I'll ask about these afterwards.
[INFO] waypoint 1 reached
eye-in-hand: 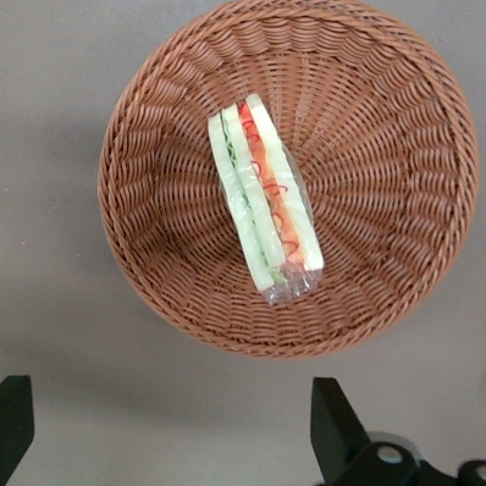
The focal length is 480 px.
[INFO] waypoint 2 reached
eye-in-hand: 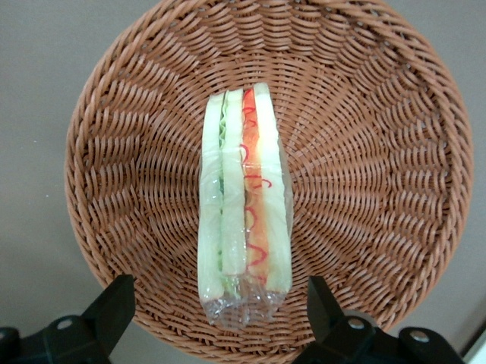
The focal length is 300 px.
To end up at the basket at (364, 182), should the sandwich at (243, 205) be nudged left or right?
right

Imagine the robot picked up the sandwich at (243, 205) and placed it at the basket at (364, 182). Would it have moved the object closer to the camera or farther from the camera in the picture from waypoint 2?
farther

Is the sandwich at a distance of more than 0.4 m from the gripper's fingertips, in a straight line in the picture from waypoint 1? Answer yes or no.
no

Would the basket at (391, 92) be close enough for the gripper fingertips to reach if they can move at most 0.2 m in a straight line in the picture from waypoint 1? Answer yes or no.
no

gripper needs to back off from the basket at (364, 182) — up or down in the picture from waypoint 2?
down

